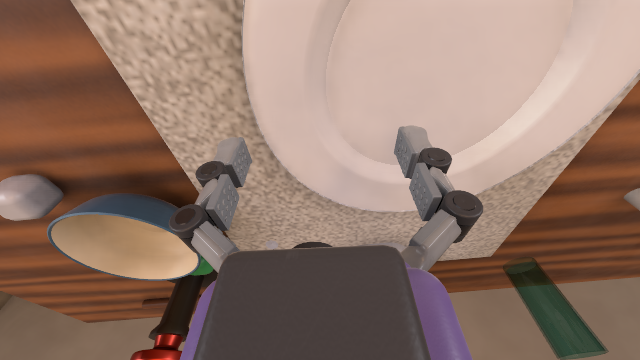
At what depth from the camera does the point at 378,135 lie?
19.2 cm

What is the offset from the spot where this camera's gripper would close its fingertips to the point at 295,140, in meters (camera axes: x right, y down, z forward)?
(-0.019, -0.010, 0.048)

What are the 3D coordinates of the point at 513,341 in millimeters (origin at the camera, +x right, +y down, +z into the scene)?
(1261, 1053, 1509)

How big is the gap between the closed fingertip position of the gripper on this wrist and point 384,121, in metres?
0.079

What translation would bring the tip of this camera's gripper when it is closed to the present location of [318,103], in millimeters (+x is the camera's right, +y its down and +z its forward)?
(-2, -34, 36)

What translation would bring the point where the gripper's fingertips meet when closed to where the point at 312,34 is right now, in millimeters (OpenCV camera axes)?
(-5, -63, 3)

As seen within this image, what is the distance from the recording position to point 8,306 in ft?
6.590

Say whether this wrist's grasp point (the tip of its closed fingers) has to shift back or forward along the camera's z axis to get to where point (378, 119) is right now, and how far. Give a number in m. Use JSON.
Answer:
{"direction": "forward", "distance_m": 0.053}

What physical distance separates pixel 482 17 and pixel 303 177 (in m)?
0.160

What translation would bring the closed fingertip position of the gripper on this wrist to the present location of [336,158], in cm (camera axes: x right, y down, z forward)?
(1.3, 0.2, 6.5)

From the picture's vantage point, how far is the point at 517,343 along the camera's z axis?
1.500 m

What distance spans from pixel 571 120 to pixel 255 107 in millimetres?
239

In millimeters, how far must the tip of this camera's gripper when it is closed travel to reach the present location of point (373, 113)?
71

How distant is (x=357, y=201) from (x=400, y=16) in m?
0.149

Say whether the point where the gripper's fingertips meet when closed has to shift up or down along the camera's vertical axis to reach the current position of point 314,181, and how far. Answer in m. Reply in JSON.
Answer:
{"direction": "down", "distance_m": 0.021}

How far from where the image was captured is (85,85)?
169 mm

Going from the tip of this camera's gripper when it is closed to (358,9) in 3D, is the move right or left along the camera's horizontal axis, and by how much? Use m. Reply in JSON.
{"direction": "right", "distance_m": 0.021}

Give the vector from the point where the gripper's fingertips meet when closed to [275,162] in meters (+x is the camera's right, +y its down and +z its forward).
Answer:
(-0.042, 0.004, 0.087)

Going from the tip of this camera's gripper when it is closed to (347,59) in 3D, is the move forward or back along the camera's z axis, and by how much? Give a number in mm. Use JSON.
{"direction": "forward", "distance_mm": 22}

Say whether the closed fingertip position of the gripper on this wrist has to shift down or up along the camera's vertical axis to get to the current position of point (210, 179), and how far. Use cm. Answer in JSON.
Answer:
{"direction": "down", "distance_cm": 2.0}
